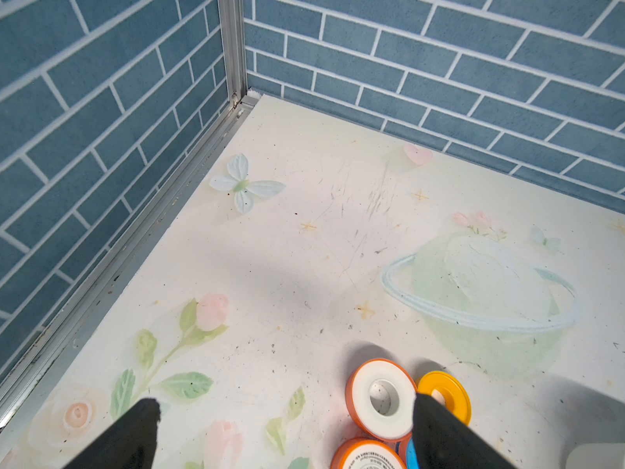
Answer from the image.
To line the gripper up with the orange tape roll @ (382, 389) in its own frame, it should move 112 mm right and 179 mm down.
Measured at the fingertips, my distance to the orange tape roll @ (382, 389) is 253 mm.
